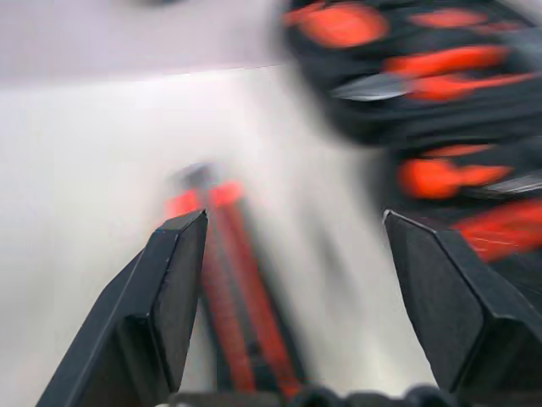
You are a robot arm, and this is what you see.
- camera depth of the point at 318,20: 21 centimeters
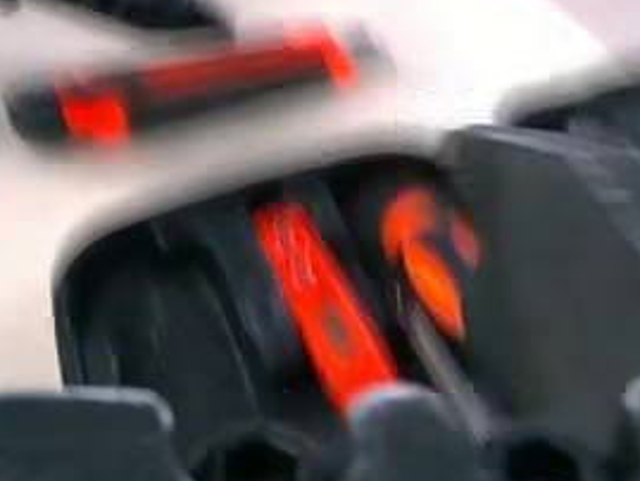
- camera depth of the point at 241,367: 26 centimeters
